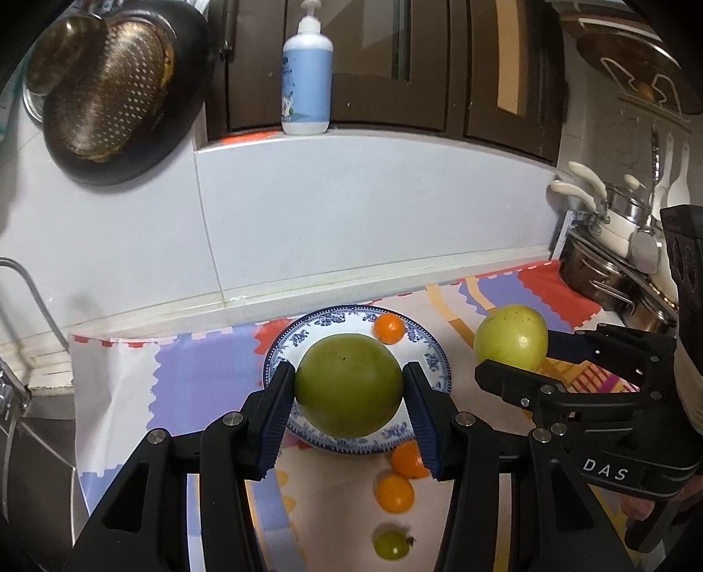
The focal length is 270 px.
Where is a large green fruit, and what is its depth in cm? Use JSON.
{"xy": [347, 378], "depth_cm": 10.0}
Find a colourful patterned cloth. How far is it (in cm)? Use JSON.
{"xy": [318, 515], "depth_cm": 18.0}
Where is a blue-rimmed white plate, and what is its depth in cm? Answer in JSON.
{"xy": [418, 346], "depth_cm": 34.0}
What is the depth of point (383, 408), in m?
0.102
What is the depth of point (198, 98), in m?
0.186
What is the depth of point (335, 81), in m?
0.282
